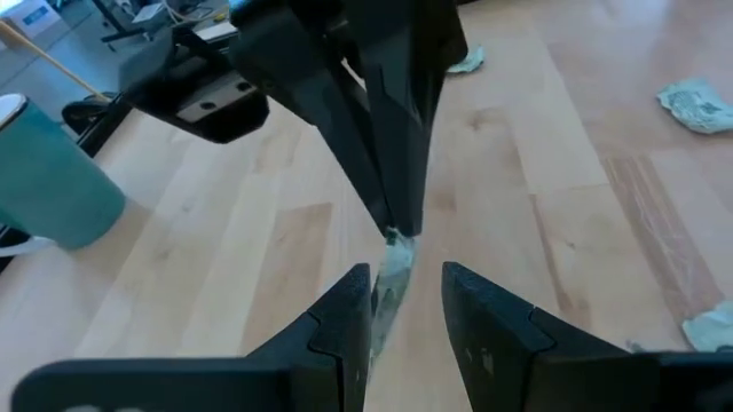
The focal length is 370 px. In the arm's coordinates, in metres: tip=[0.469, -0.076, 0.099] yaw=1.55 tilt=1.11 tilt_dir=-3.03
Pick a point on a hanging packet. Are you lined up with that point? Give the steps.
Hanging packet: at (393, 272)
Going straight down, the gripper lands at: (403, 274)
Gap right in the picture ≈ -0.002 m
Gap up in the picture ≈ -0.001 m
Picture right, in the arm's axes = (cos(yaw), sin(yaw)) = (cos(1.55), sin(1.55)) = (0.021, 1.000)
Picture up, in the arm's axes = (-sin(yaw), cos(yaw)) = (-1.000, 0.021)
Move = gap right · picture right + gap up · picture up = -0.002 · (0.021, 1.000) + (-0.001) · (-1.000, 0.021) = (0.001, -0.002) m
Goal = tip + move = (0.469, -0.076) + (0.001, -0.002) = (0.470, -0.078) m
Length of the move = √(0.001² + (-0.002)²) = 0.002 m
Lined up (within 0.02 m)? 0.002 < 0.02, so yes
